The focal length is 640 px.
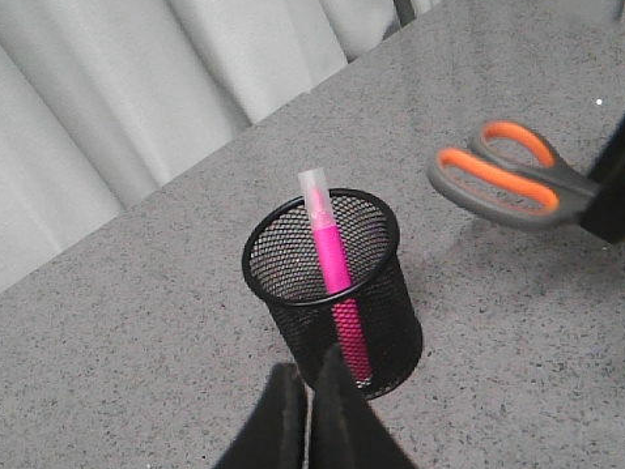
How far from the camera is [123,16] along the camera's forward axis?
0.520 m

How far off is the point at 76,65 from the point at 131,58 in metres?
0.044

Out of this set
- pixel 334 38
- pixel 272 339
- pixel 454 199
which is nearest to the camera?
pixel 454 199

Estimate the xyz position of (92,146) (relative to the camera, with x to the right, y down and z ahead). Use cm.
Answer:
(-19.5, -7.8, 57.1)

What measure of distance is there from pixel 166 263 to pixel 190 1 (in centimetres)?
23.0

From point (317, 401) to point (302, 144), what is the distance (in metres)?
0.514

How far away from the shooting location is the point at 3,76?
0.483 meters

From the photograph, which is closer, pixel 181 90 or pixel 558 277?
pixel 558 277

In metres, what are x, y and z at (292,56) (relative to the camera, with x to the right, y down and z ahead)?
(-0.020, -0.174, 0.630)

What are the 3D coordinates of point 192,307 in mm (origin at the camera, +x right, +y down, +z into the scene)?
(-89, 55, 481)

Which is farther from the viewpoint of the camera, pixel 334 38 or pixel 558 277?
pixel 334 38

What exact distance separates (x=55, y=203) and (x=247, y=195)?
161 millimetres

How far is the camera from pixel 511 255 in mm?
431

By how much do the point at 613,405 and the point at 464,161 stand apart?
148mm

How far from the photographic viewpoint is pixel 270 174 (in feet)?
1.901

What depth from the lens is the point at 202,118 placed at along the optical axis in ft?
2.004

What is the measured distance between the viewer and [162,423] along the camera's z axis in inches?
16.23

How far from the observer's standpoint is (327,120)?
0.617 metres

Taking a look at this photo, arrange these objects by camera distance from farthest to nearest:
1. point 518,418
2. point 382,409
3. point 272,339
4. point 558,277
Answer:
point 272,339
point 558,277
point 382,409
point 518,418

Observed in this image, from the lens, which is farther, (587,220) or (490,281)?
(490,281)

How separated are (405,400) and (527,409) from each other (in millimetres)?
66

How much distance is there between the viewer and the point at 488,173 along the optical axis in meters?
0.325

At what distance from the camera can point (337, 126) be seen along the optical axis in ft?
1.983
